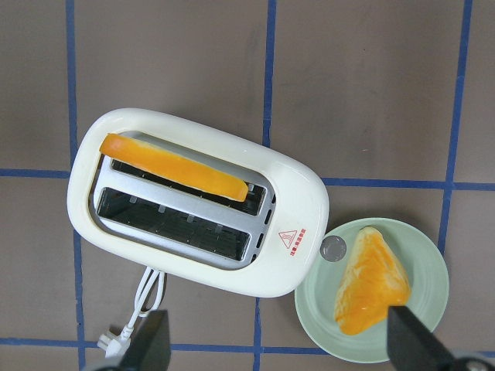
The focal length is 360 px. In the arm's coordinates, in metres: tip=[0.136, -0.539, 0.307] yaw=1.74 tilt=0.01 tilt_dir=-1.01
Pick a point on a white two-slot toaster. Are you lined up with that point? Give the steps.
White two-slot toaster: pixel (255, 246)
Going straight down, the gripper lands at: (265, 238)
Gap right in the picture ≈ -0.009 m
Gap up in the picture ≈ -0.009 m
Picture right, in the arm's axes = (cos(yaw), sin(yaw)) = (cos(1.74), sin(1.74)) = (-0.168, 0.986)
Picture up, in the arm's axes = (-sin(yaw), cos(yaw)) = (-0.986, -0.168)
Move = gap right · picture right + gap up · picture up = -0.009 · (-0.168, 0.986) + (-0.009) · (-0.986, -0.168) = (0.010, -0.007) m
Target = tip + move = (0.136, -0.539) + (0.010, -0.007) = (0.146, -0.546) m
Distance to move = √(0.010² + (-0.007)²) = 0.012 m
Lined up (within 0.02 m)? 0.012 < 0.02, so yes
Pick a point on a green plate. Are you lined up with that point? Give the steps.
Green plate: pixel (418, 254)
Going straight down, the gripper lands at: (265, 238)
Gap right in the picture ≈ 0.207 m
Gap up in the picture ≈ -0.066 m
Picture right, in the arm's axes = (cos(yaw), sin(yaw)) = (cos(1.74), sin(1.74)) = (-0.168, 0.986)
Picture up, in the arm's axes = (-sin(yaw), cos(yaw)) = (-0.986, -0.168)
Move = gap right · picture right + gap up · picture up = 0.207 · (-0.168, 0.986) + (-0.066) · (-0.986, -0.168) = (0.030, 0.215) m
Target = tip + move = (0.136, -0.539) + (0.030, 0.215) = (0.166, -0.324) m
Distance to move = √(0.030² + 0.215²) = 0.217 m
Lined up (within 0.02 m)? 0.217 ≥ 0.02, so no
